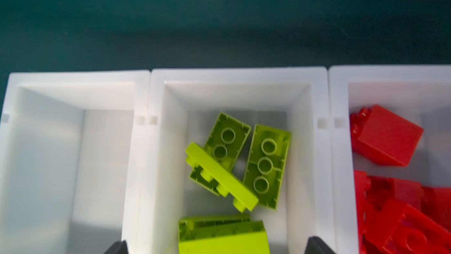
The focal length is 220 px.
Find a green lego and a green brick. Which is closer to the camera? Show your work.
Green lego: pixel (265, 164), depth ≈ 18.4 cm
Green brick: pixel (217, 248), depth ≈ 15.4 cm
Compare the depths: 15.4 < 18.4
Answer: green brick
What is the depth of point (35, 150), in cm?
18.5
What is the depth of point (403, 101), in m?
0.16
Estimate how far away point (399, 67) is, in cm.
13.2
